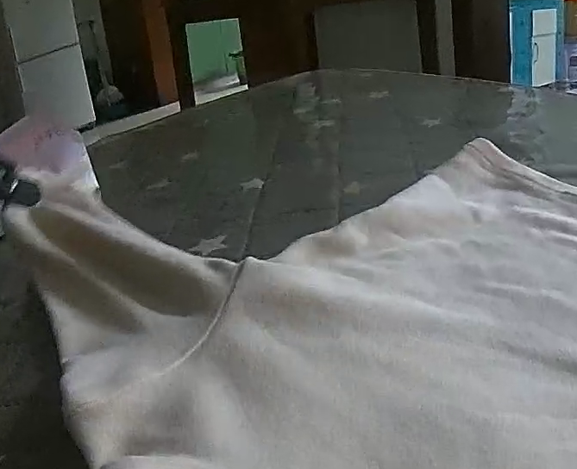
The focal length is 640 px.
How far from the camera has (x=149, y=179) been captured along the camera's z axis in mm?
511

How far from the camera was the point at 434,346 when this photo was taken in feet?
0.797

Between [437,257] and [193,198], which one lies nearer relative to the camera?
[437,257]

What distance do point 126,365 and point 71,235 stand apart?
0.371 ft

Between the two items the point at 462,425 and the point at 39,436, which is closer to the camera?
the point at 462,425

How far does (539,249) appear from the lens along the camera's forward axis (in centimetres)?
30.9

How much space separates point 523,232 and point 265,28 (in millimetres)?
2811

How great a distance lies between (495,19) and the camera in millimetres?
2422

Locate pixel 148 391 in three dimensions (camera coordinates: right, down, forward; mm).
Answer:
(-54, 57, 234)

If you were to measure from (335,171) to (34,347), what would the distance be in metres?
0.241

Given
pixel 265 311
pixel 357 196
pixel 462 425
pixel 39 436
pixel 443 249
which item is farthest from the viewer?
pixel 357 196

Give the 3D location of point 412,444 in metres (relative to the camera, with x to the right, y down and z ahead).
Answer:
(0.039, 0.066, 0.191)

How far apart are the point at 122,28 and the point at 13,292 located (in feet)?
14.895

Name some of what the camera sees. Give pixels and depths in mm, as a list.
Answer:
- sleeve (115, 240): 324 mm
- sweater (485, 343): 241 mm

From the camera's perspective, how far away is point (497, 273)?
0.957 feet

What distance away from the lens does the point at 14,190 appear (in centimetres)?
35.1

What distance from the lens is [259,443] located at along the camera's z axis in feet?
0.660

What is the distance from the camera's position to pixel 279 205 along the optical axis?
41.0 cm
